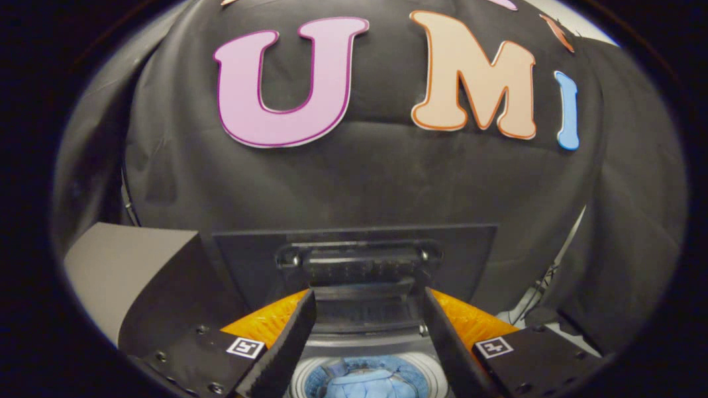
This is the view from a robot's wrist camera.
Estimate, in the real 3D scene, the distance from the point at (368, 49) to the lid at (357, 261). 0.378 m
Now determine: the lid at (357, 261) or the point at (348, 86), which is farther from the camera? the point at (348, 86)
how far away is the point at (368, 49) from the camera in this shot 0.288 m
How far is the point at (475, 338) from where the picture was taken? 0.067 m
